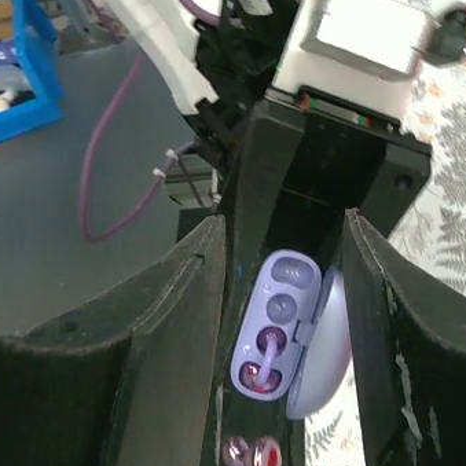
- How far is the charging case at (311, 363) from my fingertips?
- about 8.6 cm
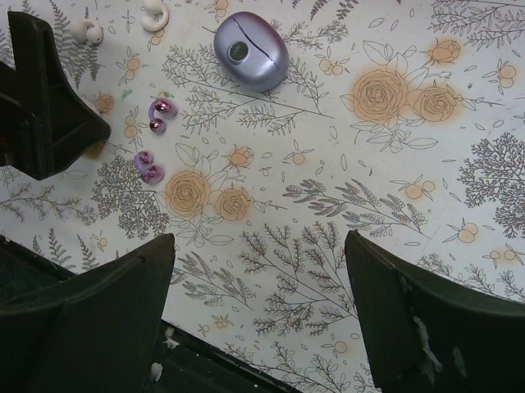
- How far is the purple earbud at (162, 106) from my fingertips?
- about 17.1 cm
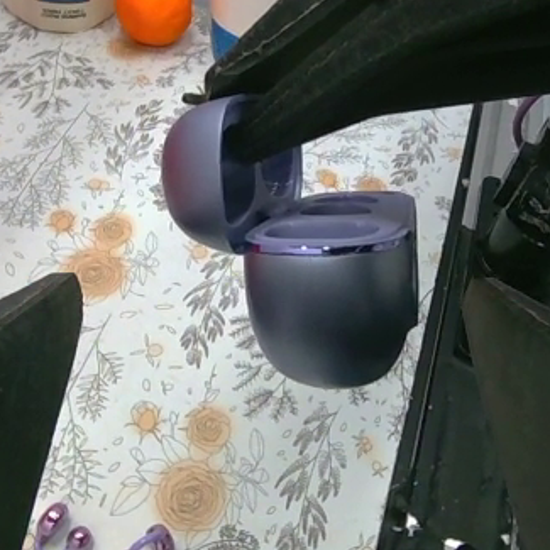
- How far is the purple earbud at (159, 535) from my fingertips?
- about 25.2 cm
